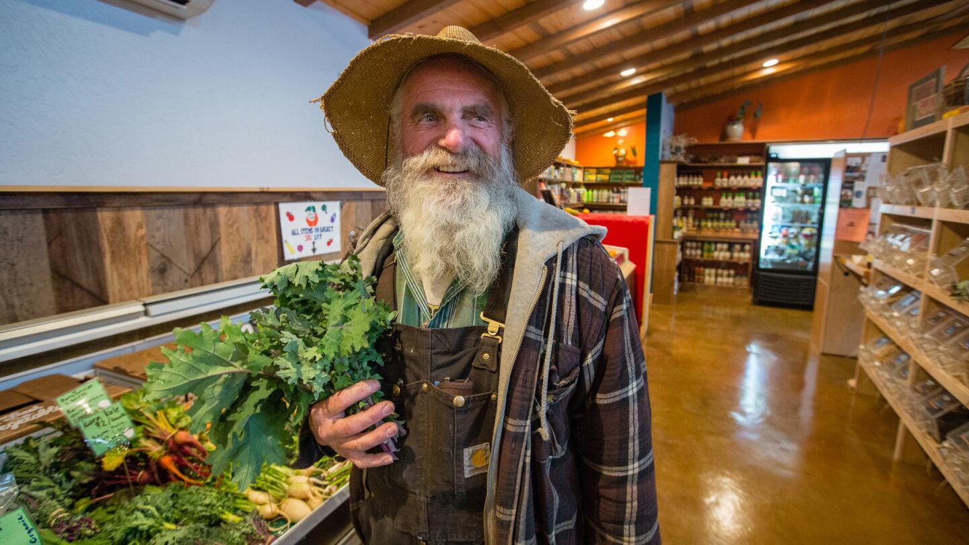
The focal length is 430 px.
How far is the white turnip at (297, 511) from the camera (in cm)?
157.0
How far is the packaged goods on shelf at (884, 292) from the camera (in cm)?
332.6
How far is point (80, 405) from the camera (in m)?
1.354
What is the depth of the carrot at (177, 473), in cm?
152.9
